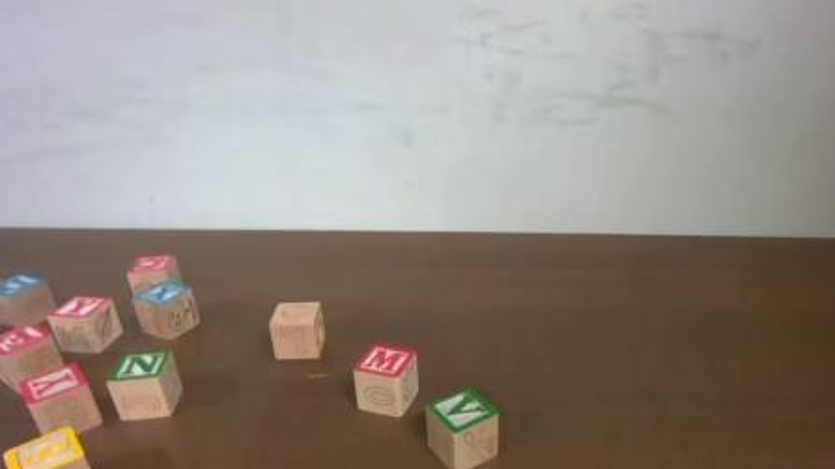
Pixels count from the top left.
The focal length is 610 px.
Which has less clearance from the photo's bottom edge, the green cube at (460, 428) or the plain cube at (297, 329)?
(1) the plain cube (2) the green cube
2
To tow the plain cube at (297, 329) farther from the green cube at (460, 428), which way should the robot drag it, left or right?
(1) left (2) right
1
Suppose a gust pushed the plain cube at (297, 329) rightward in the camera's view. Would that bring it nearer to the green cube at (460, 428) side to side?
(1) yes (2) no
1
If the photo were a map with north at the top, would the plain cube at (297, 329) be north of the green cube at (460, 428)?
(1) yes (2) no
1
